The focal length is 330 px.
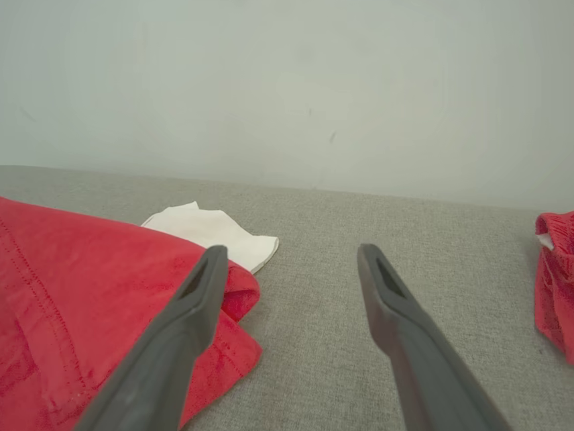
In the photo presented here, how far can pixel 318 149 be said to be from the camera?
44.8 cm

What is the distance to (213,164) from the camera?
508mm

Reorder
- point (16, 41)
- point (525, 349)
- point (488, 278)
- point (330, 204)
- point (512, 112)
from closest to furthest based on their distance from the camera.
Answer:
1. point (525, 349)
2. point (488, 278)
3. point (330, 204)
4. point (512, 112)
5. point (16, 41)

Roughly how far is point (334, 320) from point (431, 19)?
1.058 ft

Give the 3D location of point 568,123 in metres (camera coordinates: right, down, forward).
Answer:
(0.317, -0.104, 0.347)

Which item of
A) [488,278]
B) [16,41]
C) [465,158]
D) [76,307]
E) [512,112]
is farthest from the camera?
[16,41]

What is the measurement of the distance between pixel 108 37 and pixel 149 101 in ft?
0.292

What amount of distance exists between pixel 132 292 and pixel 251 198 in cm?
15.4

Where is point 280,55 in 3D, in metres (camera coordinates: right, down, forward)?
(-0.007, -0.189, 0.390)

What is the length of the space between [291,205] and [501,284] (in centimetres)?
16.5

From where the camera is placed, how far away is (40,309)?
144 millimetres

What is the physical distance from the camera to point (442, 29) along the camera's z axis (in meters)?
0.332

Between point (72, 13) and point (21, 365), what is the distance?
45.9cm

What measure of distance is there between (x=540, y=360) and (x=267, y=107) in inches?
14.95

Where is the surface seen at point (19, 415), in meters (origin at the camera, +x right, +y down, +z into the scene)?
(-0.105, 0.078, 0.128)

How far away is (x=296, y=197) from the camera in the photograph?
0.297m

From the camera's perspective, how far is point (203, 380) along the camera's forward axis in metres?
0.152

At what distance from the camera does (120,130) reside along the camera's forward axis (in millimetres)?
514

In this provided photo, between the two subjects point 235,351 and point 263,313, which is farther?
point 263,313

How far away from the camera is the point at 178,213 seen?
26.9 cm

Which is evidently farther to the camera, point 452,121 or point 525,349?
point 452,121

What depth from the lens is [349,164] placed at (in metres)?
0.449

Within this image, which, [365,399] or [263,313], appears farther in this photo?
[263,313]
